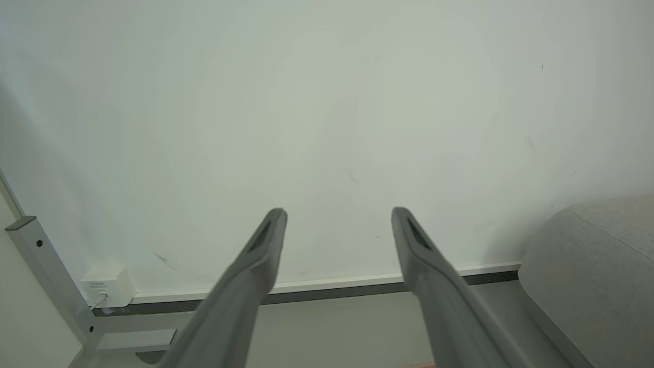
How far away does the surface at <367, 216> sit from the point where this was shot (cm)?
approx. 64.9 centimetres
When you look at this photo, can you tell me which of the two, the surface at <326, 274> or the surface at <111, 60>, is positioned farther away from the camera that took it?
the surface at <326, 274>
How far away from the viewer does the surface at <162, 160> sit (cm)?
approx. 55.2 centimetres
How much is the distance from the surface at <326, 274> to the surface at <610, 29> (cm)?
approx. 86.3 centimetres
